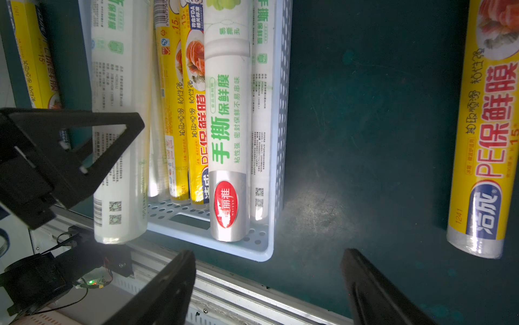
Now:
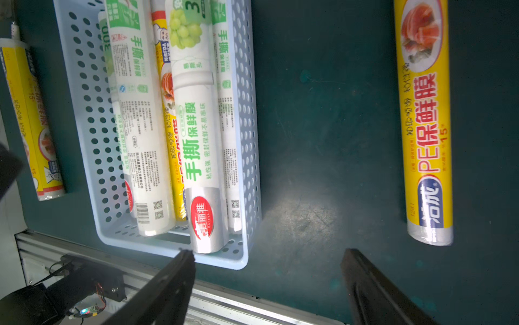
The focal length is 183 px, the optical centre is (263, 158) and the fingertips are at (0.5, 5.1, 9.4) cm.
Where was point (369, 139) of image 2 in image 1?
[414, 135]
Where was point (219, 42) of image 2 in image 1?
[258, 8]
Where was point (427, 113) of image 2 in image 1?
[499, 109]
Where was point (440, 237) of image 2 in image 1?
[489, 249]
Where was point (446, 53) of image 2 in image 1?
out of view
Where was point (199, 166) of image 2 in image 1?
[228, 148]
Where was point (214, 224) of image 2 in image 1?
[238, 212]
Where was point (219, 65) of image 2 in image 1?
[255, 35]
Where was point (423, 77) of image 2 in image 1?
[502, 66]
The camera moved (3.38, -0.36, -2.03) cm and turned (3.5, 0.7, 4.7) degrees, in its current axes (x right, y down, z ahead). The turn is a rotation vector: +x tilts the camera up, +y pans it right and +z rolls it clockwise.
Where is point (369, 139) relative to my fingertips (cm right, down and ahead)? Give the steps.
Same point in image 1: (414, 135)
Lens distortion: small
Corrected for the turn = (414, 135) rotated by (-3.5, -0.7, -4.7) degrees = (407, 134)
Shift in x = 407 − 369 = 38 px
Pixels from centre = 407 − 263 = 144 px
Depth = (focal length × move right − pixels from centre × move ahead) / shift = (183 × 3.38 − 144 × (-2.03)) / 38 = (618.54 − (-292.32)) / 38 = 910.86 / 38 = 24.0 cm
Right of the camera = (x − centre x) × depth / focal length = (369 − 263) × 24.0 / 183 = 13.9 cm
Down from the camera = (y − centre y) × depth / focal length = (139 − 158) × 24.0 / 183 = -2.5 cm
Offset = (right, down, depth) − fingertips = (13.9, -2.5, 24.0) − (0.5, 5.1, 9.4) = (13.4, -7.6, 14.6) cm
Between the fingers? no
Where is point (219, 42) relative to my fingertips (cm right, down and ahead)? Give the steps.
Same point in image 1: (258, 8)
Lens distortion: small
Corrected for the turn = (258, 8) rotated by (-3.5, -0.7, -4.7) degrees = (245, 27)
Shift in x = 245 − 219 = 26 px
Pixels from centre = 245 − 263 = -18 px
Depth = (focal length × move right − pixels from centre × move ahead) / shift = (183 × 3.38 − (-18) × (-2.03)) / 26 = (618.54 − 36.54) / 26 = 582 / 26 = 22.4 cm
Right of the camera ≈ -5.6 cm
Down from the camera ≈ -13.3 cm
Offset = (right, down, depth) − fingertips = (-5.6, -13.3, 22.4) − (0.5, 5.1, 9.4) = (-6.1, -18.4, 13.0) cm
Between the fingers? no
